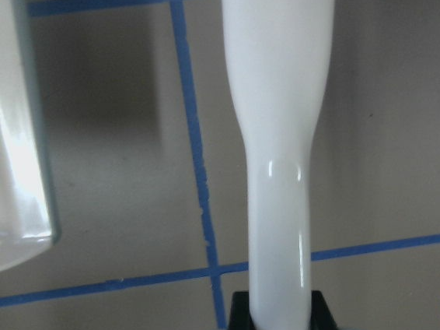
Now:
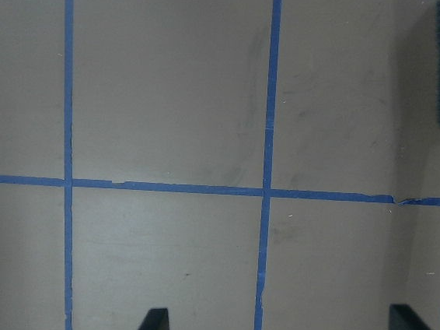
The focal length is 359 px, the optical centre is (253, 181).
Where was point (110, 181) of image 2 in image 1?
out of view
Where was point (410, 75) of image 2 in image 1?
out of view
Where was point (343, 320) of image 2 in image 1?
out of view
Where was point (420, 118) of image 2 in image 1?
out of view
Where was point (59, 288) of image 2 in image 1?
[185, 172]
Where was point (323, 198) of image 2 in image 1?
out of view
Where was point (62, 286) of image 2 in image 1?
[189, 169]
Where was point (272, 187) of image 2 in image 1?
out of view
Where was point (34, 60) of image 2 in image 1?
out of view
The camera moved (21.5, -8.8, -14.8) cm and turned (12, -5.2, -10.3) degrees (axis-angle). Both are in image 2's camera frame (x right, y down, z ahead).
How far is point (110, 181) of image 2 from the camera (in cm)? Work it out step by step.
In image 1: out of view, so can't triangulate
Estimated depth: about 44.2 cm
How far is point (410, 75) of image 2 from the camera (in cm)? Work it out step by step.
In image 1: out of view, so can't triangulate
Estimated depth: about 41.6 cm
